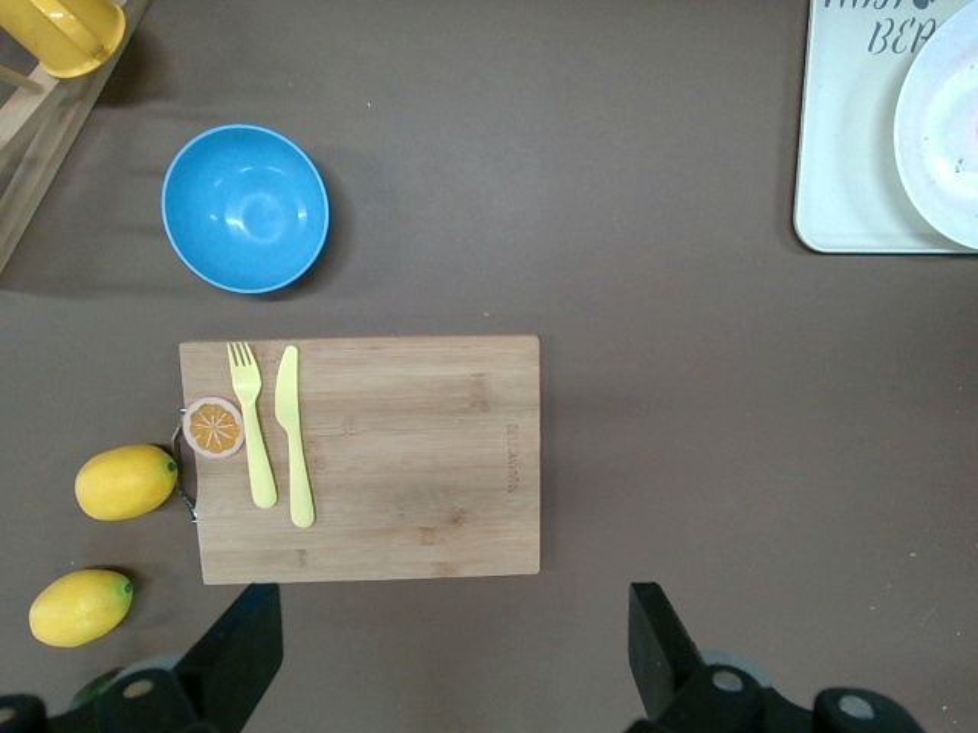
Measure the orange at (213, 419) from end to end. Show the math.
Real size ≈ 5.6 cm
Opposite edges: (213, 397), (213, 457)
Size in the image = 457 − 397 = 60 px
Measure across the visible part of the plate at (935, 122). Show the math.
Real size ≈ 17.5 cm
Opposite edges: (935, 32), (935, 228)
Size in the image = 228 − 32 = 196 px
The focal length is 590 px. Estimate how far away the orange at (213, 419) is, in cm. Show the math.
Depth = focal length × real size ÷ size in the image = 590 × 5.6 ÷ 60 = 55.1 cm
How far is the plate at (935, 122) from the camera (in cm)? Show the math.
Depth = focal length × real size ÷ size in the image = 590 × 17.5 ÷ 196 = 52.7 cm
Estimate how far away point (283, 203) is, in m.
0.525
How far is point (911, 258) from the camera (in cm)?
57.1
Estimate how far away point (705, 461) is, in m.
0.591
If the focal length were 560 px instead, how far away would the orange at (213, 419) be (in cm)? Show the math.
Depth = focal length × real size ÷ size in the image = 560 × 5.6 ÷ 60 = 52.3 cm
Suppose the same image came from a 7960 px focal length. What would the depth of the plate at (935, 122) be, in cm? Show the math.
Depth = focal length × real size ÷ size in the image = 7960 × 17.5 ÷ 196 = 710.7 cm
